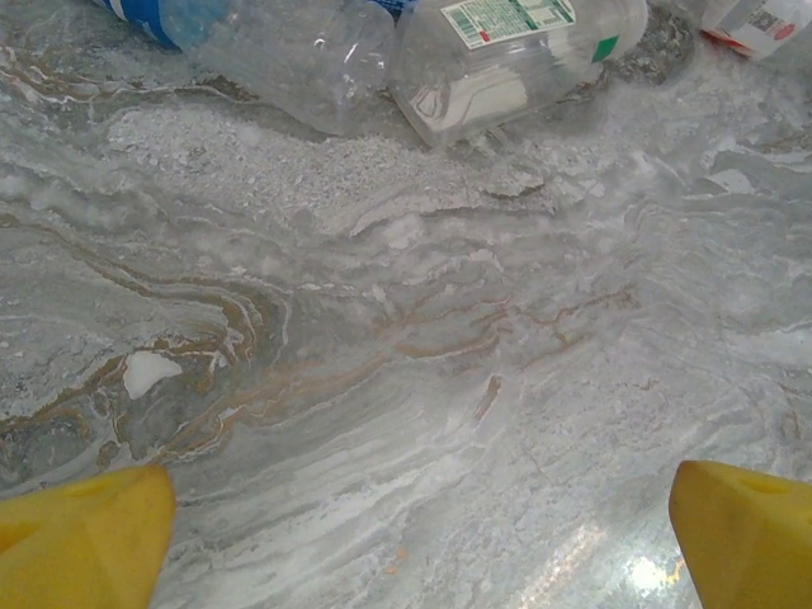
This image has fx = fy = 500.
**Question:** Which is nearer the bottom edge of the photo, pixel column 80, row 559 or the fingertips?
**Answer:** Pixel column 80, row 559.

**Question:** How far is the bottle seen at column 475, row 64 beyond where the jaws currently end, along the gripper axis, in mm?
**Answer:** Approximately 191 millimeters.

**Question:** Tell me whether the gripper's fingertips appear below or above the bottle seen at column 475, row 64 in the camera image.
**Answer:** Below.

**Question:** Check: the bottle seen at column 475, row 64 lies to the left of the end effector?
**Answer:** No.

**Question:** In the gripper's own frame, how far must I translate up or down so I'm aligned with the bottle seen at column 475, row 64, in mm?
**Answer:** Up 74 millimeters.

